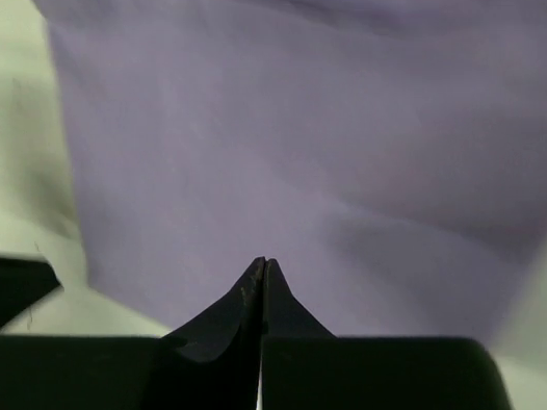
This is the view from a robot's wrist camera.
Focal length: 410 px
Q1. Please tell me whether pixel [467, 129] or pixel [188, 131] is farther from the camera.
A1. pixel [188, 131]

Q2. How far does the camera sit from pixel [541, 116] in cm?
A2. 13.6

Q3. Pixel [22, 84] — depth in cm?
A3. 26.0

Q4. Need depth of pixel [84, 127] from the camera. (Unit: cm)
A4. 24.7

